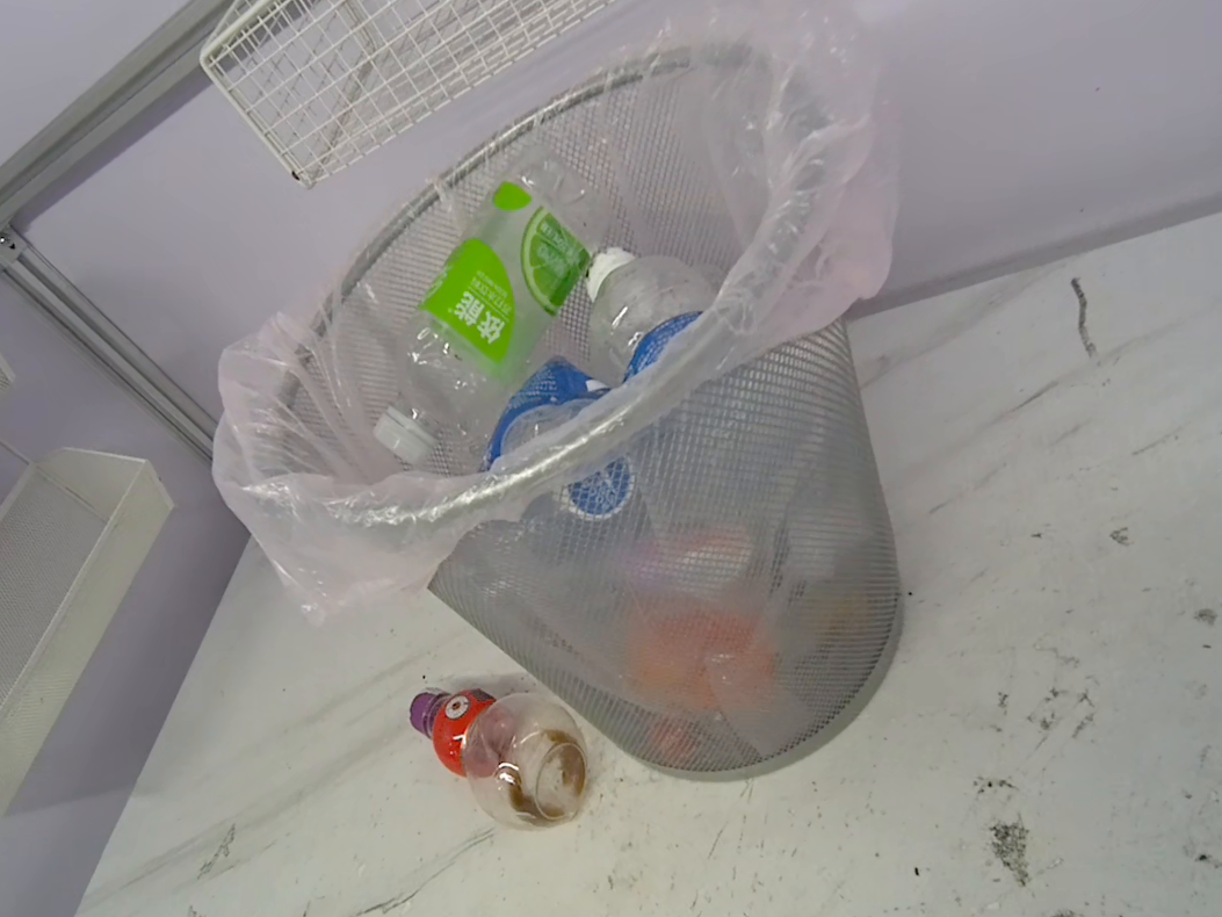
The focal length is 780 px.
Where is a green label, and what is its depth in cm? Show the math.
Location: (470, 298)
Opposite edges: (444, 267), (512, 332)
Apparent span = sqrt((512 - 444)^2 + (332 - 267)^2) = 94 px
True span: about 4.5 cm
Depth = focal length * true span / apparent span = 780 * 4.5 / 94 = 37.3 cm
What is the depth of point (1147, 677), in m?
0.375
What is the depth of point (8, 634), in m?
0.703
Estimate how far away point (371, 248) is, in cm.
43.1
